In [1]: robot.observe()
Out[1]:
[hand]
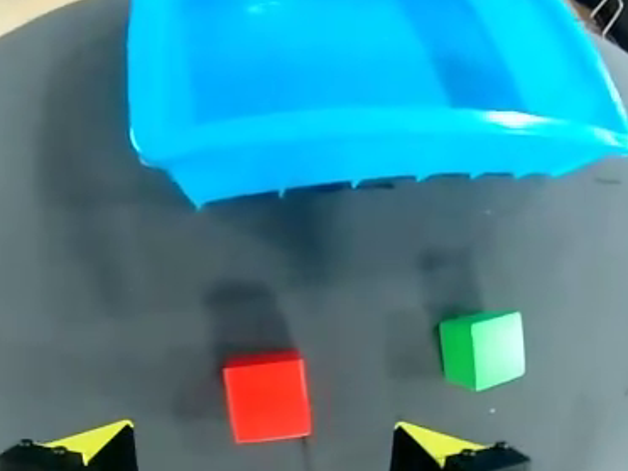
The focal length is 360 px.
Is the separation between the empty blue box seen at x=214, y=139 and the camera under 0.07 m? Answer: no
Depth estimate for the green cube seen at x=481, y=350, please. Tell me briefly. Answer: Looks like 0.130 m.
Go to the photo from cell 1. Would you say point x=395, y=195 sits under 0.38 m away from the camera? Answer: yes
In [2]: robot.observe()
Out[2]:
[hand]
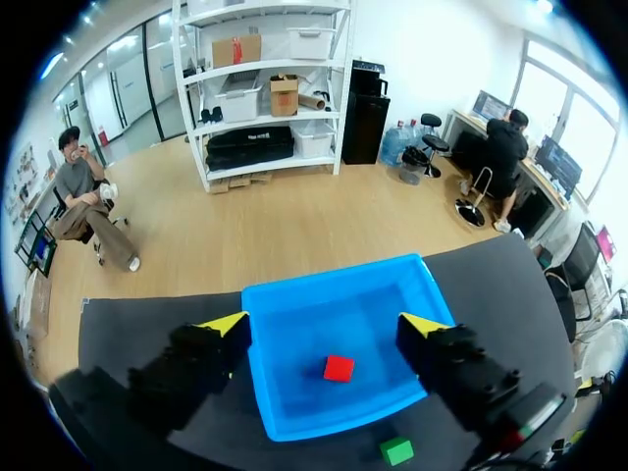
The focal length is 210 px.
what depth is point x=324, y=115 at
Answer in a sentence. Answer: The depth is 1.249 m.
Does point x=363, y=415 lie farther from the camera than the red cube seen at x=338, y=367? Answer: no
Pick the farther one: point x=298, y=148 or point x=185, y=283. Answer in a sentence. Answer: Point x=298, y=148 lies farther out.
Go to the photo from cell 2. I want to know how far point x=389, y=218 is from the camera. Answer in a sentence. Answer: It's roughly 1.447 m from the lens.
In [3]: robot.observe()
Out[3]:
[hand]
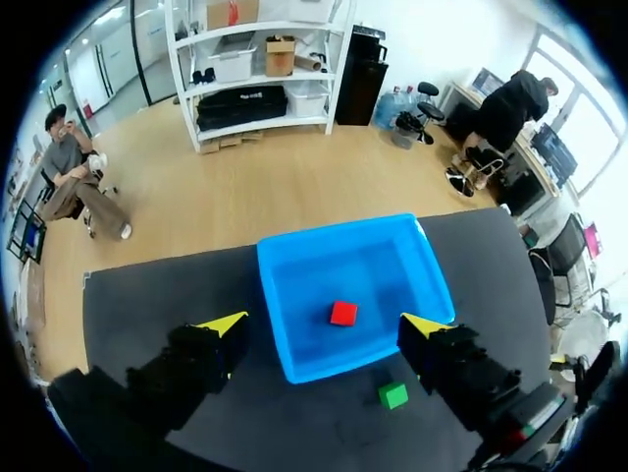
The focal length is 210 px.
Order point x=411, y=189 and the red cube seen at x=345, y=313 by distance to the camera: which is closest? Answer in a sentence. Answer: The nearer one is the red cube seen at x=345, y=313.
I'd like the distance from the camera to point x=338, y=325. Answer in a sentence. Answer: Point x=338, y=325 sits about 0.249 m away.
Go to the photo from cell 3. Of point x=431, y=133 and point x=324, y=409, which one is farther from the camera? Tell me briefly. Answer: Farther: point x=431, y=133
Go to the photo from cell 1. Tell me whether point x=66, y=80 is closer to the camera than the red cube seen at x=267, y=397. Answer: no
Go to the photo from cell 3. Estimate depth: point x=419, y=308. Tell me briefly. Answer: About 0.289 m.
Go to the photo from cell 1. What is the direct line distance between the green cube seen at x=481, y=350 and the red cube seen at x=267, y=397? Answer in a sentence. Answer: The distance is about 0.089 m.
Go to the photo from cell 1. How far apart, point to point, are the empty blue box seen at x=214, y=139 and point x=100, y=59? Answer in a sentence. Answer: The distance is about 0.148 m.
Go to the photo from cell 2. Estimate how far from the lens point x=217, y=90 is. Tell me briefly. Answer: 1.210 m.
